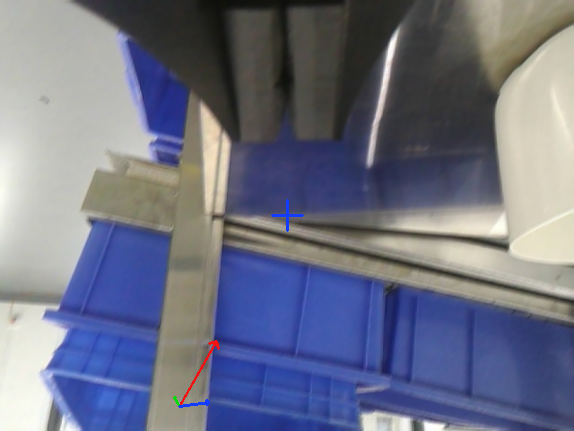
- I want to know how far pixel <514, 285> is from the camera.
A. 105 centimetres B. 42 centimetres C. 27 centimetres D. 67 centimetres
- D
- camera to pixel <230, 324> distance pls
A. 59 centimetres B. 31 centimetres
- A
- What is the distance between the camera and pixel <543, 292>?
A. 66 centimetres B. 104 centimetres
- A
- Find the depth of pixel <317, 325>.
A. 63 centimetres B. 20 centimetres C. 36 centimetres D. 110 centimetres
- A
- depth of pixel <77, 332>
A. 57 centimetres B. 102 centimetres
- A
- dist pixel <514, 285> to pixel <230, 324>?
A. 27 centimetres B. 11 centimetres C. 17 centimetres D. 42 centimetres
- D
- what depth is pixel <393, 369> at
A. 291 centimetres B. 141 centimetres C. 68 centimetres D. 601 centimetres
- C
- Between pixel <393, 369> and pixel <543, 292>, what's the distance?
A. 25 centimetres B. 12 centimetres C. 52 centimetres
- A
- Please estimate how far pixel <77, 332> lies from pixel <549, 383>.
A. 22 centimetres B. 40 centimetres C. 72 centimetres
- C
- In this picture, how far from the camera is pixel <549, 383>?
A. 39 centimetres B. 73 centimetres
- B
